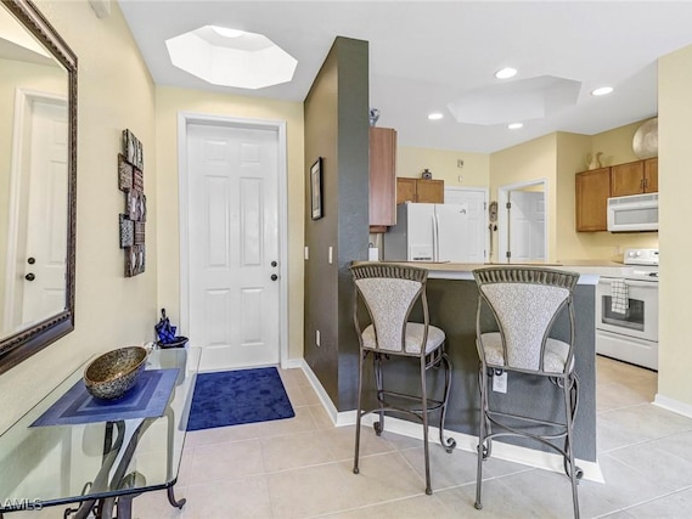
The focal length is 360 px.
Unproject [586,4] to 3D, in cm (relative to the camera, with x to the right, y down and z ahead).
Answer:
(136, -144, 206)

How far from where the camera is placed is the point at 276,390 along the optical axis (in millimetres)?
2942

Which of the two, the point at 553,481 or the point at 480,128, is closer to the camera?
the point at 553,481

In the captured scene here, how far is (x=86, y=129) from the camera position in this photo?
1612mm

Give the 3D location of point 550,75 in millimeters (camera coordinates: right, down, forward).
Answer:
(1789, -1608, 3189)

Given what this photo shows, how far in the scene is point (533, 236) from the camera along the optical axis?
207 inches

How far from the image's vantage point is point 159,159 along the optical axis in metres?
3.12

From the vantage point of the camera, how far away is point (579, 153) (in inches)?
179

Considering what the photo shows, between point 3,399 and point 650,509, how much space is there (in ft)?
8.07

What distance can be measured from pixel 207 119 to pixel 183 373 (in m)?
2.45

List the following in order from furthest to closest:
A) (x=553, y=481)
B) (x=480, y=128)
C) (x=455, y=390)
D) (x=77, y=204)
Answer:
(x=480, y=128), (x=455, y=390), (x=553, y=481), (x=77, y=204)

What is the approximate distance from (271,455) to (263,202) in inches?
88.6

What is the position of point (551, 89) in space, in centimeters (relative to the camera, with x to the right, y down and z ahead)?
(210, -174, 372)

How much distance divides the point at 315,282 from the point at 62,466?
2.22 m

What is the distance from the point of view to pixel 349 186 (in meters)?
2.39

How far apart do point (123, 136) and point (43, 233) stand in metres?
1.15

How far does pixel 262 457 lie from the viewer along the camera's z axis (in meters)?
2.02

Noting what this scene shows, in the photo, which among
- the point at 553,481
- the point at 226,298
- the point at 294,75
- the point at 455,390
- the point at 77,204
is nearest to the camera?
the point at 77,204

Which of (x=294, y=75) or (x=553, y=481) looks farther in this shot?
(x=294, y=75)

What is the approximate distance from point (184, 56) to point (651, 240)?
501 centimetres

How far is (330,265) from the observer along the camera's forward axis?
259 centimetres

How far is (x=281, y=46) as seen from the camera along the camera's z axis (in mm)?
2483

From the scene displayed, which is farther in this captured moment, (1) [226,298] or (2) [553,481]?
(1) [226,298]
